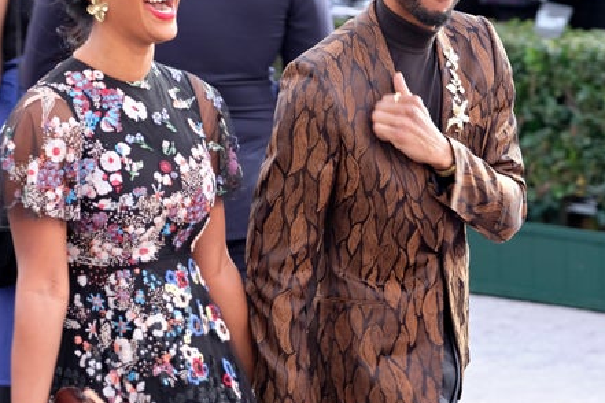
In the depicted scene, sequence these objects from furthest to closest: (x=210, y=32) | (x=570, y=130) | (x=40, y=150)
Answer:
(x=570, y=130) → (x=210, y=32) → (x=40, y=150)

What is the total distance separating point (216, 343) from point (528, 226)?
914cm

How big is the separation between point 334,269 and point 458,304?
31cm

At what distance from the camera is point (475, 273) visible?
17.0 meters

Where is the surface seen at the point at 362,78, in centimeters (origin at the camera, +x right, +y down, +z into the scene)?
(13, -26, 769)

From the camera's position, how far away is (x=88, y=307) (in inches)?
285

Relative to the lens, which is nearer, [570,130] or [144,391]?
[144,391]

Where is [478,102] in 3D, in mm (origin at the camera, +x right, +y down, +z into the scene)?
(386, -218, 7996)

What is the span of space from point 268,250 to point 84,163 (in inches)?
25.2

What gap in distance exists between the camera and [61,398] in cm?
698

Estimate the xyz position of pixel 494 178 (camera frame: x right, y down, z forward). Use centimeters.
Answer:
(41, -5, 776)

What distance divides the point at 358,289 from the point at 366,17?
63 centimetres

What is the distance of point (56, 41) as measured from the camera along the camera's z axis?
31.6 ft

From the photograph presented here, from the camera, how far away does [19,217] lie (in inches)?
279

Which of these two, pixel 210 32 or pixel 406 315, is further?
pixel 210 32

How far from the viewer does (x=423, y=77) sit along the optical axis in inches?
311

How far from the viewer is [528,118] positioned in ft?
54.4

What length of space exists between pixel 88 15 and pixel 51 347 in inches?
31.2

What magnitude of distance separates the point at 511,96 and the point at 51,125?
1479 millimetres

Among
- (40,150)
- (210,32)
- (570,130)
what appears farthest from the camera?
(570,130)

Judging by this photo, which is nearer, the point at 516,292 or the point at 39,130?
the point at 39,130

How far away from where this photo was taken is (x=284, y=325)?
24.8 feet

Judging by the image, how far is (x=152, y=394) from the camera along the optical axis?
722 centimetres
